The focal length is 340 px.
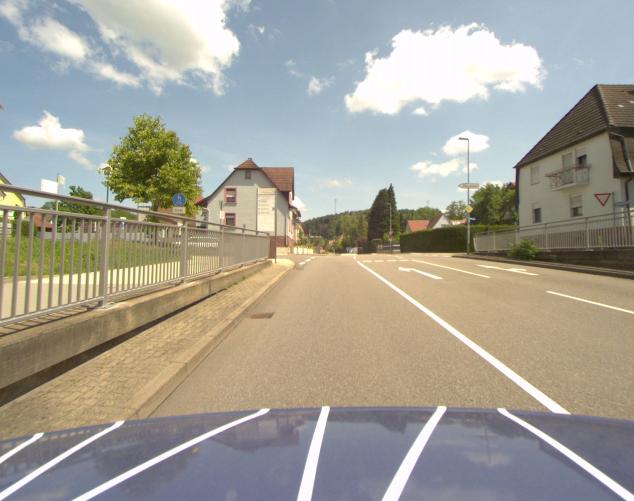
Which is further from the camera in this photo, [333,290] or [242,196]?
[242,196]

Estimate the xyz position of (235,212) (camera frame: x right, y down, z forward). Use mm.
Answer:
(-9072, -4336, 38643)

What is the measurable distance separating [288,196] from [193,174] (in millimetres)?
19474

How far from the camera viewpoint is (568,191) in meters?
20.8

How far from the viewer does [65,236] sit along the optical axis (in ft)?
12.1

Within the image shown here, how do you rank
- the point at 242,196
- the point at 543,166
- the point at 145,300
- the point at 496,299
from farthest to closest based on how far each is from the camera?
the point at 242,196 → the point at 543,166 → the point at 496,299 → the point at 145,300

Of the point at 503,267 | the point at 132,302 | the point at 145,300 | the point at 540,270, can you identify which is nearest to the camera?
the point at 132,302

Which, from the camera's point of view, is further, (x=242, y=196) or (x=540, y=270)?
(x=242, y=196)

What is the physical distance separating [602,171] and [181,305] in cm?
2301

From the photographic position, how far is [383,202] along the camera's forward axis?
71385 millimetres

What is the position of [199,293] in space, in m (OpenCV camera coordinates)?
(-2.40, 0.87, 7.13)

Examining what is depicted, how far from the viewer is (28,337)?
10.7ft

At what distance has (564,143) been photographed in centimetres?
2163

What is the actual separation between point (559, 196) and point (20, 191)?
64706mm

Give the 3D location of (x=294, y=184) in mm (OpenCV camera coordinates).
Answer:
(-2895, -8658, 44793)

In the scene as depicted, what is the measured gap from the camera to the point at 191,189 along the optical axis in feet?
66.8

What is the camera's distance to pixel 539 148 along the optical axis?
81.3 feet

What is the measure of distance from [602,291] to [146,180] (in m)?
21.7

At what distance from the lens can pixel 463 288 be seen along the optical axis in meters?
10.2

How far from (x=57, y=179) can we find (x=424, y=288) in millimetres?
17578

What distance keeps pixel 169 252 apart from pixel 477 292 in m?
7.77

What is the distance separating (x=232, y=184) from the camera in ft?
127

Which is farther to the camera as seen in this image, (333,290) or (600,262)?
(600,262)
